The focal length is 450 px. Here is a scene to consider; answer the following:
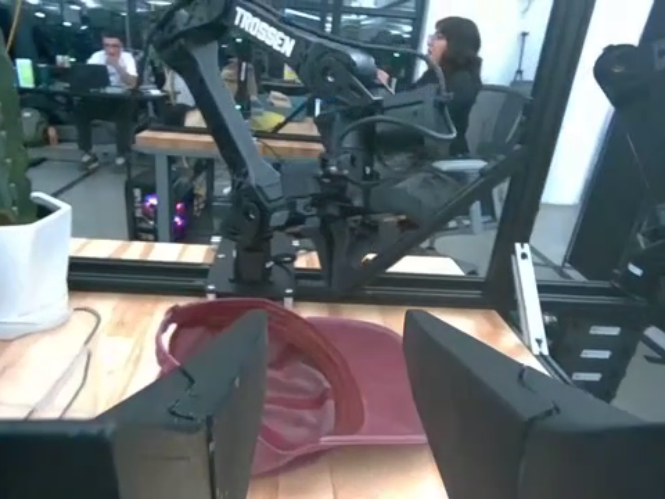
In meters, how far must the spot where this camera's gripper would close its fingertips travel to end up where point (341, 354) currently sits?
0.385

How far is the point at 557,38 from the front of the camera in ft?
1.790

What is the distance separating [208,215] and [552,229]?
2483 mm

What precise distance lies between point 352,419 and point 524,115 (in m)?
0.434

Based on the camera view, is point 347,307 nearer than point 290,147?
Yes

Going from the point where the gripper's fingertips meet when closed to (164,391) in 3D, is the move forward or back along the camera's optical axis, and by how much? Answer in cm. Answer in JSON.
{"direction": "back", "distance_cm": 4.6}

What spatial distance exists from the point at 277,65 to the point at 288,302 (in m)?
0.306

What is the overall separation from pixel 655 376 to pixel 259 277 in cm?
217.3

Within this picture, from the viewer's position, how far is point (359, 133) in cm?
50.1

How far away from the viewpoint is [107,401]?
0.422 m

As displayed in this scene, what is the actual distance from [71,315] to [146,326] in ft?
0.333

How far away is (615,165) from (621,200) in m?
0.207

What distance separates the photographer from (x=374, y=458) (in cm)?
40.3

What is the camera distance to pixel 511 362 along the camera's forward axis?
0.080m

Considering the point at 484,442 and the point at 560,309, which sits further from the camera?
the point at 560,309

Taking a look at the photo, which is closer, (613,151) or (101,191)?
(613,151)

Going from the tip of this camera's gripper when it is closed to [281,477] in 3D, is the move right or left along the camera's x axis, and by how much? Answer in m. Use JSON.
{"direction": "left", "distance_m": 0.044}

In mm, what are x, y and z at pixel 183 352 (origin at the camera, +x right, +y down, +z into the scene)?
(-152, 105, 446)

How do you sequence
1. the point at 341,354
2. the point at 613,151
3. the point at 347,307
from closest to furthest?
the point at 341,354
the point at 347,307
the point at 613,151

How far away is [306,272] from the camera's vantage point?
2.264ft

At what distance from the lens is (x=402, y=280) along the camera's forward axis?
709 mm

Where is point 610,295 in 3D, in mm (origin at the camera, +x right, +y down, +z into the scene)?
(427, 72, 723)

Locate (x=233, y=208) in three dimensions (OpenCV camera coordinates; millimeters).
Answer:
(-136, -56, 604)

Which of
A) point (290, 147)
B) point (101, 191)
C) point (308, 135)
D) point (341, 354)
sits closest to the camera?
point (341, 354)

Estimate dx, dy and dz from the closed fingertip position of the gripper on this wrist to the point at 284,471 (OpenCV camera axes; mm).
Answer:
(-43, 170, 267)

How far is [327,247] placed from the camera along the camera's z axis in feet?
1.712

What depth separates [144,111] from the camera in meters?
3.675
